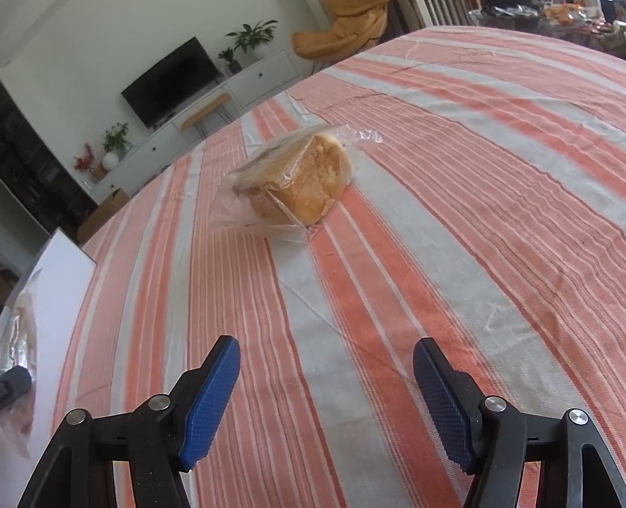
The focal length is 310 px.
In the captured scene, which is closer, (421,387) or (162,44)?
(421,387)

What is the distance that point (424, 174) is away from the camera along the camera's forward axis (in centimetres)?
20.8

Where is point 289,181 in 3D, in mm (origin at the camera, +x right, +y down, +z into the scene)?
(-15, -47, 195)

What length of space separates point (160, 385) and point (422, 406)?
0.179 meters

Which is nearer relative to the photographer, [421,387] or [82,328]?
[421,387]

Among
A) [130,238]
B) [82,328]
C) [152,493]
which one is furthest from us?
[130,238]

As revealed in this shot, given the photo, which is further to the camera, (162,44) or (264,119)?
(162,44)

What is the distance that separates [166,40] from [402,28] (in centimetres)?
205.5

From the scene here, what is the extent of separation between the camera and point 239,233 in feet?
0.890

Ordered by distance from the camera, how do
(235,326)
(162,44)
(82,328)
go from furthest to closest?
1. (162,44)
2. (82,328)
3. (235,326)

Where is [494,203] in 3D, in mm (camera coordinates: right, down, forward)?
(109, -32, 162)

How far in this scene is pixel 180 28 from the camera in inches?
80.27

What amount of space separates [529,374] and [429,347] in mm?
50

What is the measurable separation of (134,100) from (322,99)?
9.187ft

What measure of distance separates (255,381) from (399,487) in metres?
0.096

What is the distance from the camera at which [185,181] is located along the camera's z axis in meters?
0.462

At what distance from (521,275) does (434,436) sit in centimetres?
8.7

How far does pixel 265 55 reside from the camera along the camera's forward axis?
2389 mm

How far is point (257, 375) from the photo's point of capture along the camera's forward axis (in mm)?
162

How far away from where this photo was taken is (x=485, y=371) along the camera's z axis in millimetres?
109

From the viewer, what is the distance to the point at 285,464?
0.396ft

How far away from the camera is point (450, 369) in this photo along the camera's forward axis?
0.088m

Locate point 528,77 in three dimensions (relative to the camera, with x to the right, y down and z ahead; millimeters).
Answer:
(234, -198, 236)
